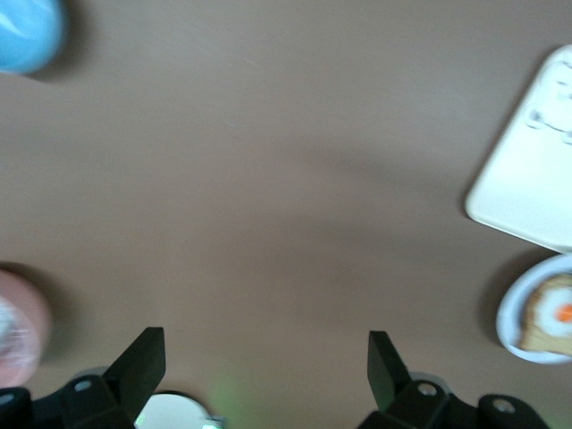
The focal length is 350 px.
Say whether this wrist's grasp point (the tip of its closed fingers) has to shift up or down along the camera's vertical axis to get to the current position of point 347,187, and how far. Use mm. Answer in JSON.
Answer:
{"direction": "up", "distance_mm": 109}

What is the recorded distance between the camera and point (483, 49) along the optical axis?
1.534 ft

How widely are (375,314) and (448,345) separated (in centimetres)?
16.3

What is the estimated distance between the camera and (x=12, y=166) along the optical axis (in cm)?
48.4

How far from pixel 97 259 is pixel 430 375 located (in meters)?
0.631

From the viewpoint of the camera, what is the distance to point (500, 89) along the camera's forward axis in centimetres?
48.7

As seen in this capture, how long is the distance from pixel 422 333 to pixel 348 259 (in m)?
0.213

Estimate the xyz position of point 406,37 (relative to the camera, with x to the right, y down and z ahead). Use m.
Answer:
(0.156, -0.241, 0.457)

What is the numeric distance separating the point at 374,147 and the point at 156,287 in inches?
16.02

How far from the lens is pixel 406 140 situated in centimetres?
50.4

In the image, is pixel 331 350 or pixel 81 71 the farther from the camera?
pixel 331 350

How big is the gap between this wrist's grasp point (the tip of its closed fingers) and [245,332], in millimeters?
464

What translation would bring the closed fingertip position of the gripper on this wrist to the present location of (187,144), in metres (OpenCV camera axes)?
(-0.133, -0.167, 0.324)

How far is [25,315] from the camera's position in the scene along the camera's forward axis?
0.485 meters

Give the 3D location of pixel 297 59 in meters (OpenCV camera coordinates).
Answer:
(0.011, -0.212, 0.459)

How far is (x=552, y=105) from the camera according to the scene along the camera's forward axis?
0.496 m

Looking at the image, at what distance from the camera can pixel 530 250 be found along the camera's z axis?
58.0cm

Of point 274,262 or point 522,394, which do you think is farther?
point 522,394

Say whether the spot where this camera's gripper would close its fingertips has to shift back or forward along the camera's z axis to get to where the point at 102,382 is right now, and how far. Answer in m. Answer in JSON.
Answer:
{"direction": "back", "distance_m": 0.056}

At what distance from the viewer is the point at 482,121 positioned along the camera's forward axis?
0.501 meters

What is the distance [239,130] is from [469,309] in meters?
0.502

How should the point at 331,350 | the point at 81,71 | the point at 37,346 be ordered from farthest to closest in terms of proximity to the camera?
the point at 331,350
the point at 37,346
the point at 81,71

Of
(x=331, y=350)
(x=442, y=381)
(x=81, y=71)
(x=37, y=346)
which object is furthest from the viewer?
(x=442, y=381)

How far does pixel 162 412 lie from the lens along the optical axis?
61.6 centimetres

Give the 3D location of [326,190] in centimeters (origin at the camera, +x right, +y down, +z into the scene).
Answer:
(5.7, -4.2, 52.4)

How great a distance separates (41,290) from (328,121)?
20.64 inches

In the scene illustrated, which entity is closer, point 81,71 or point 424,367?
point 81,71
